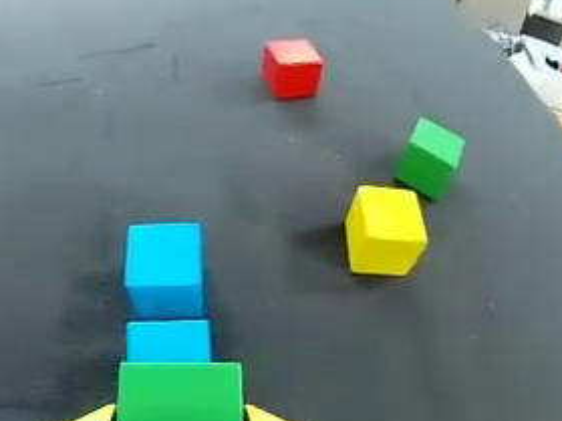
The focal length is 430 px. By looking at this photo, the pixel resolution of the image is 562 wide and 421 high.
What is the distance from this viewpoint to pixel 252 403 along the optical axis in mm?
161

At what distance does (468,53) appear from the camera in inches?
14.74

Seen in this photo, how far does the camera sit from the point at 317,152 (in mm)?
256

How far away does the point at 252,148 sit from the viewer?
0.821 feet

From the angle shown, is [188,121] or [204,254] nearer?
[204,254]

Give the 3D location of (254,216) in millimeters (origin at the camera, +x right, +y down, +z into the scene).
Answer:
(-13, 3, 220)

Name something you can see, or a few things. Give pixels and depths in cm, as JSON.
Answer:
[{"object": "green cube", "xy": [180, 419], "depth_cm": 8.9}]

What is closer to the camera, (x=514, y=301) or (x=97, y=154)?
(x=514, y=301)

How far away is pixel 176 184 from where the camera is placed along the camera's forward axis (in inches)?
8.93

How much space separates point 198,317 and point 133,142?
123 millimetres

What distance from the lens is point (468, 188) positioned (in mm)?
257

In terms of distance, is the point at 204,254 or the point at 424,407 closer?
the point at 424,407

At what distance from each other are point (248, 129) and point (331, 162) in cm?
5.4

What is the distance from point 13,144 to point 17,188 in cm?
4.4

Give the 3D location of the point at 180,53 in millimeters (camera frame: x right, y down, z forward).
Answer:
(-73, -124, 309)

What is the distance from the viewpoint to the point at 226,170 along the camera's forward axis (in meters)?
0.237

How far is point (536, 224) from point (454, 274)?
0.299 feet

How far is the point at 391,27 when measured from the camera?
14.90 inches
